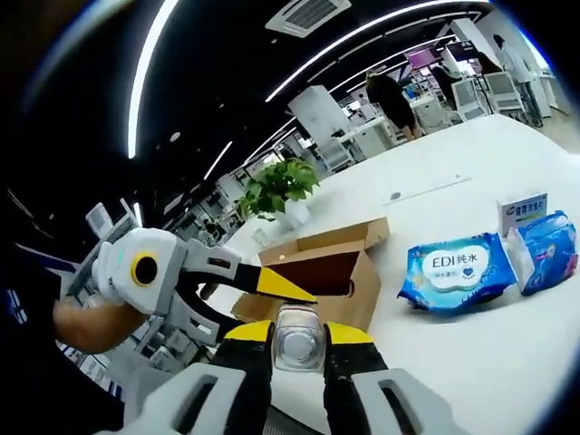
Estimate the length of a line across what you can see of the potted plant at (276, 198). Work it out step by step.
Physical size ~ 26.2 cm
Endpoints: (273, 220), (283, 161)
Apparent size = sqrt((283 - 273)**2 + (220 - 161)**2) = 60 px
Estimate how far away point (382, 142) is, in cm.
271.8
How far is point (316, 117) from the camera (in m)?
4.897
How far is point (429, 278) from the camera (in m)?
0.226
